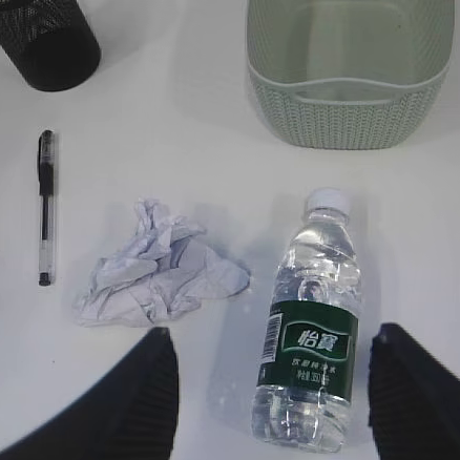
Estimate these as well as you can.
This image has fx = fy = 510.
Hit the basket seen at <355, 62> sideways toward the farthest side edge of the frame. Which way is that, right or left?
left
Panning which way, left or right, would carry the basket seen at <355, 62> out of view before it ever reaches the centre?
left
